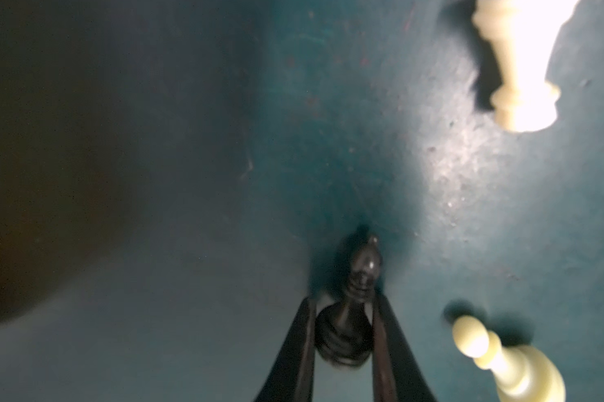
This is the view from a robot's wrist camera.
Query: What's the planar correction from the current tool axis to the white pawn at column 530, row 383? In metres, please.
Result: Shift 0.059 metres to the right and 0.010 metres down.
